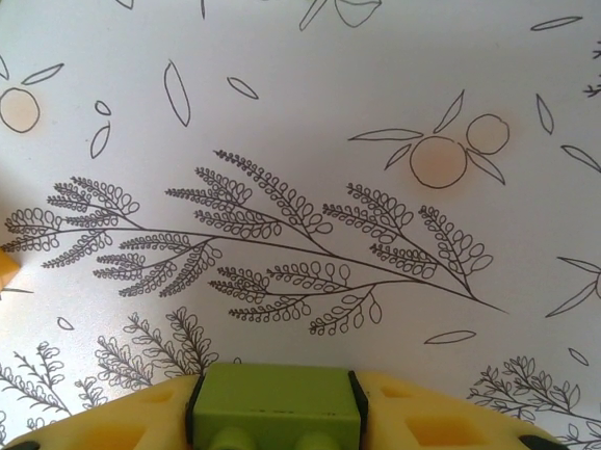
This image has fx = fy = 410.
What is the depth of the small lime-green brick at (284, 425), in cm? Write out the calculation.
Actual size ≈ 3.1 cm
Edges: (193, 425), (360, 425)
Size in the image = 360 − 193 = 167 px
Distance = focal length × actual size / size in the image = 410 × 3.1 / 167 = 7.6 cm
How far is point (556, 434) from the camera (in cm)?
9.2
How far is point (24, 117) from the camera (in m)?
0.087
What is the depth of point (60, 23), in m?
0.083
